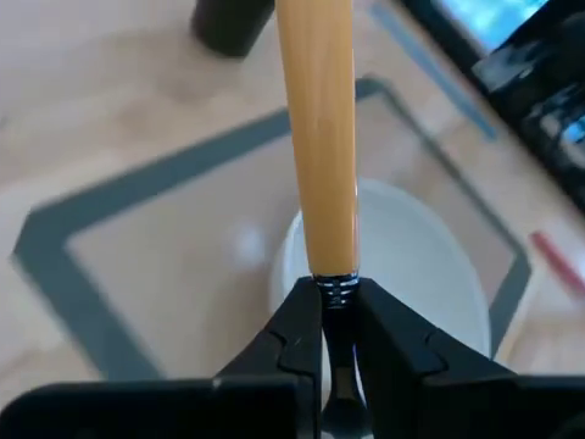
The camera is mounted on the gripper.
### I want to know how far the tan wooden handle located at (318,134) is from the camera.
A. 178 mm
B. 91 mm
B.

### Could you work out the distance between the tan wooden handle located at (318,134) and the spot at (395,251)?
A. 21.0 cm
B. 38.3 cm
A.

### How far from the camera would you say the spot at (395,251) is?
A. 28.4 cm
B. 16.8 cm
A.

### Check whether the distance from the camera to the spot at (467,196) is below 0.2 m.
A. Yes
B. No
B.

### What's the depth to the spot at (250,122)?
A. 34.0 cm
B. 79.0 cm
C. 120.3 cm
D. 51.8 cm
A.

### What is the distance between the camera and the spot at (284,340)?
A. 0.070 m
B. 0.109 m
A.

